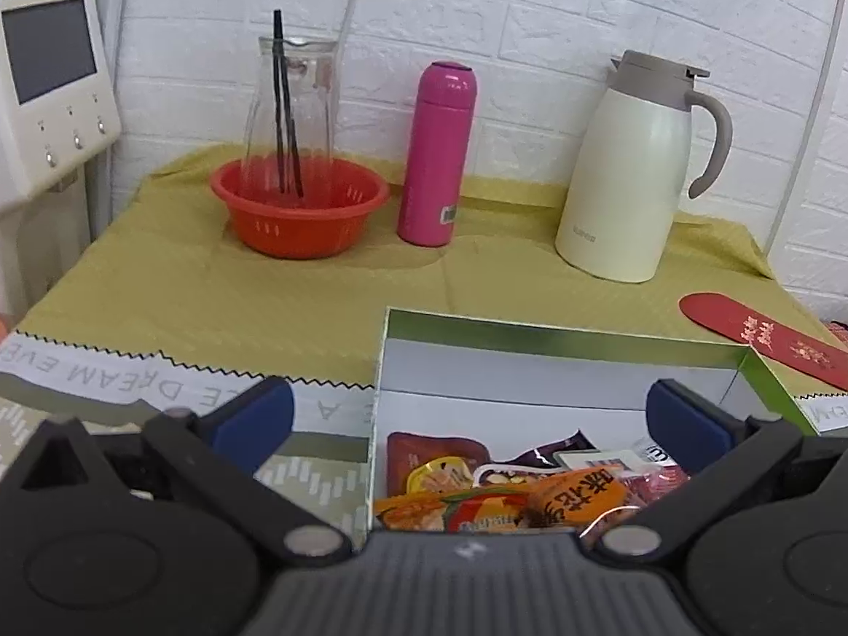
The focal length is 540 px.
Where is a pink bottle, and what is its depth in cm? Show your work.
Position in the image: (448, 89)
Endpoints: (422, 245), (452, 62)
Size in pixels = sqrt((452 - 422)^2 + (245 - 62)^2) = 185 px
Actual size: about 20.2 cm
Depth = focal length * actual size / size in pixels = 540 * 20.2 / 185 = 59.0 cm
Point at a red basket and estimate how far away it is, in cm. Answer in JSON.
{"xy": [274, 231], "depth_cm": 48.5}
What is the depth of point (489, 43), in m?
0.610
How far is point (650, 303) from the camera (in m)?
0.586
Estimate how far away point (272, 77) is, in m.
0.460
